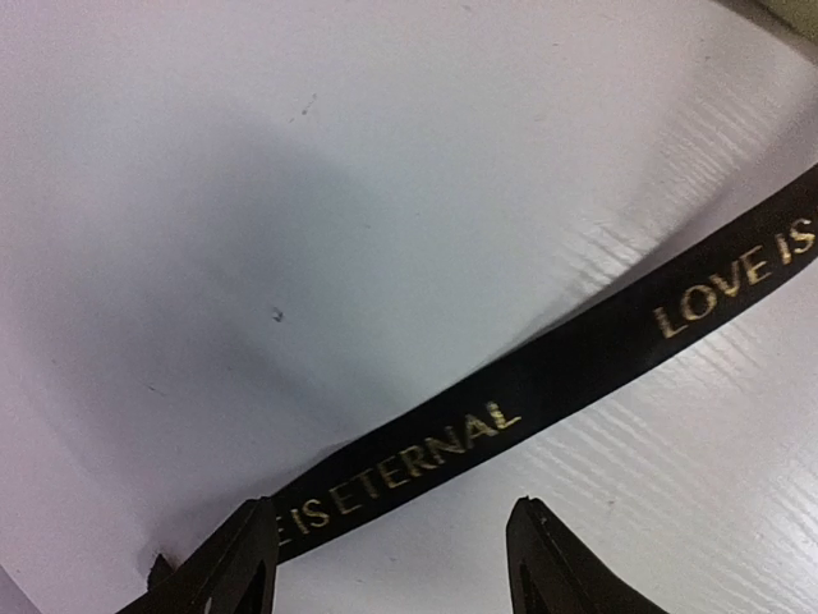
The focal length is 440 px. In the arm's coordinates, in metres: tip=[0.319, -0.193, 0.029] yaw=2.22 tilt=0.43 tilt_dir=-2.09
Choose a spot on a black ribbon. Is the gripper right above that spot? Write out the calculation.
Black ribbon: at (629, 333)
Spot straight below the gripper: (417, 467)
Offset right in the picture ≈ 0.059 m
Offset up in the picture ≈ 0.041 m
Picture right, in the arm's axes = (cos(yaw), sin(yaw)) = (cos(2.22), sin(2.22)) = (-0.605, 0.797)
Picture up, in the arm's axes = (-sin(yaw), cos(yaw)) = (-0.797, -0.605)
Move = offset right * picture right + offset up * picture up = 0.059 * (-0.605, 0.797) + 0.041 * (-0.797, -0.605) = (-0.068, 0.022) m
Goal = tip + move = (0.319, -0.193) + (-0.068, 0.022) = (0.251, -0.171) m
Length of the move = sqrt((-0.068)^2 + 0.022^2) = 0.071 m
Lined up (within 0.02 m)? 0.071 >= 0.02, so no
